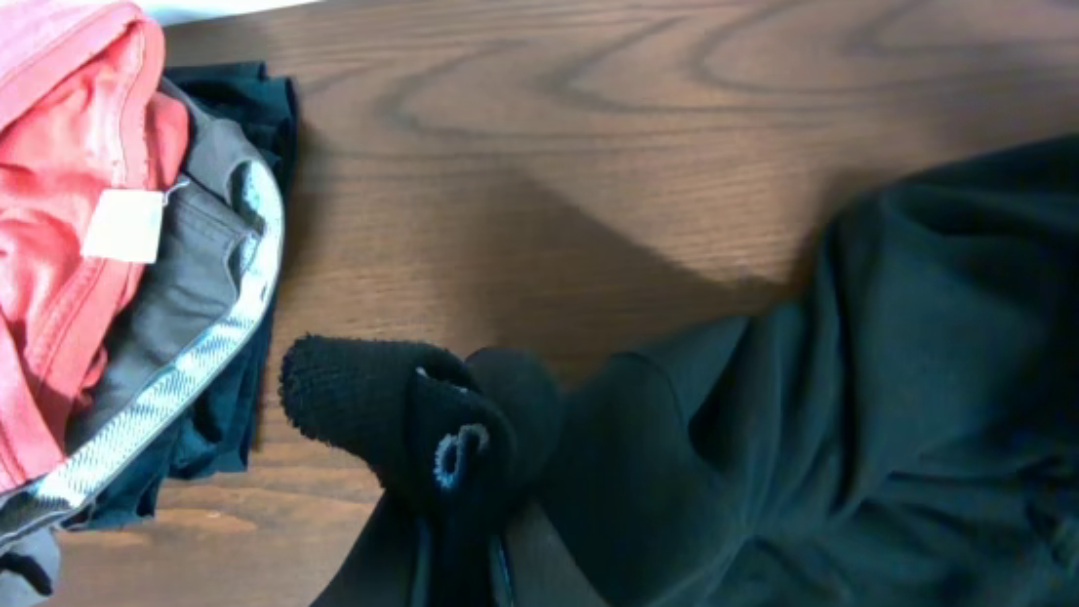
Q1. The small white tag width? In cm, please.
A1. 3.3 centimetres

